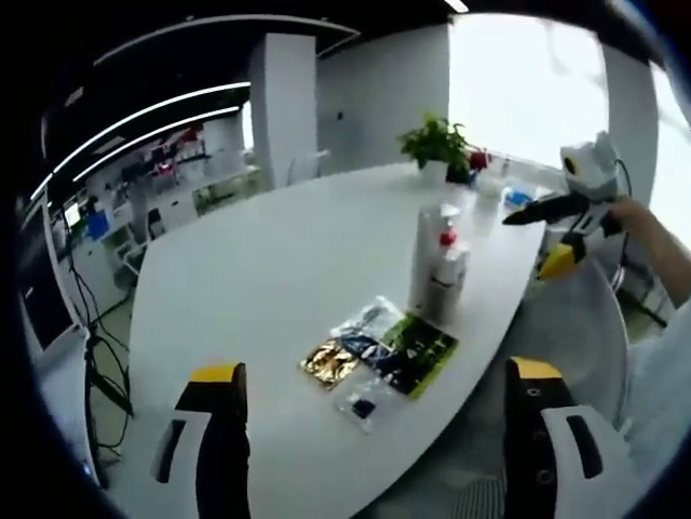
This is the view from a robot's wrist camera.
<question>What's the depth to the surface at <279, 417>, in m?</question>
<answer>Approximately 0.22 m.</answer>
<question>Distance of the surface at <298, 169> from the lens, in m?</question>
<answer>Approximately 1.19 m.</answer>
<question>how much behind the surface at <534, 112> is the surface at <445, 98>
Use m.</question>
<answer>Approximately 0.52 m.</answer>
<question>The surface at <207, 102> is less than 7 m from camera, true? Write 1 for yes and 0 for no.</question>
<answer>1</answer>
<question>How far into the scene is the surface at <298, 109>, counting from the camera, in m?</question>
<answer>Approximately 2.19 m.</answer>
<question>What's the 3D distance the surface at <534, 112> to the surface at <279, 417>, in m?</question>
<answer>Approximately 2.53 m.</answer>
